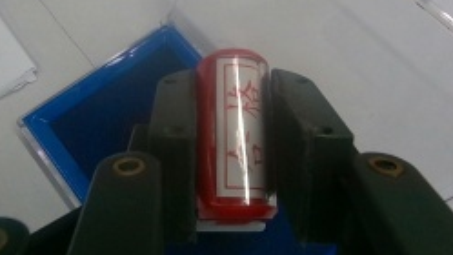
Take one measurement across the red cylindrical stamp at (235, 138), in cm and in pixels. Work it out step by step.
Physical size ≈ 4.0 cm
Opposite edges: (233, 49), (237, 222)
Apparent size = √((237 - 233)² + (222 - 49)²) = 173 px
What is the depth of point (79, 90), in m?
0.178
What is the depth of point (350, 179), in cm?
6.9
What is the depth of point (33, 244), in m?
0.061
